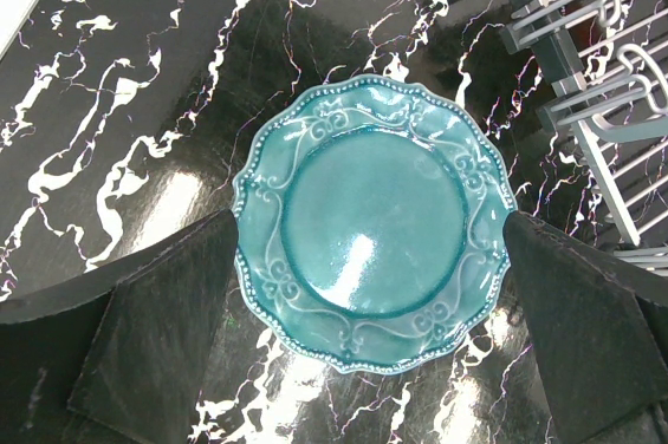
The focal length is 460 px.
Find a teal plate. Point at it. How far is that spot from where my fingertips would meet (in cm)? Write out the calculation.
Where the fingertips would meet: pixel (374, 224), depth: about 14.9 cm
Teal plate: pixel (374, 201), depth: about 33.8 cm
Ahead = object depth - fingertip depth = 33.8 - 14.9 = 18.9 cm
Right of the fingertips: about -0.2 cm
Down from the fingertips: about 0.7 cm
Straight-line distance = sqrt(ahead^2 + right^2 + down^2) = sqrt(18.9^2 + (-0.2)^2 + 0.7^2) = 18.9 cm
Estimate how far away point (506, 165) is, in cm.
37.3
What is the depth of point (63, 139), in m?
0.29
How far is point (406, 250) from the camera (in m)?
0.34
